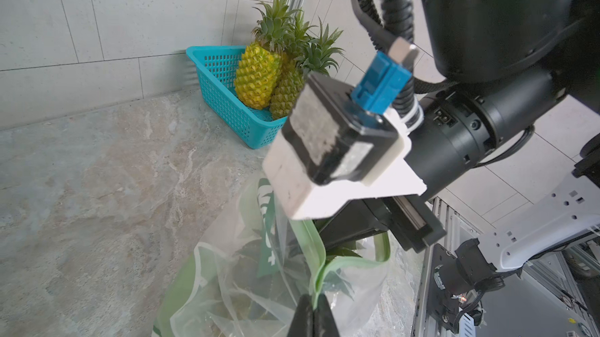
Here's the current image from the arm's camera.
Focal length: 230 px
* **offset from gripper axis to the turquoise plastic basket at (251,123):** left 13.2 centimeters / down 3.6 centimeters
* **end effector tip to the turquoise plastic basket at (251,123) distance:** 41.9 centimeters
